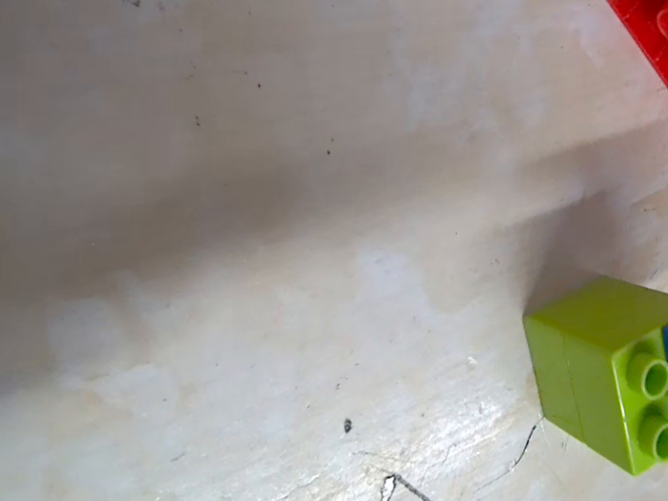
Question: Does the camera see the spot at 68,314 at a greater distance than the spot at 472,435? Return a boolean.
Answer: false

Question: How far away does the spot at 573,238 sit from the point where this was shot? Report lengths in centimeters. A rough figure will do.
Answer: 18

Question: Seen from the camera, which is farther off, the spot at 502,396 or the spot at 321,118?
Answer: spot at 502,396

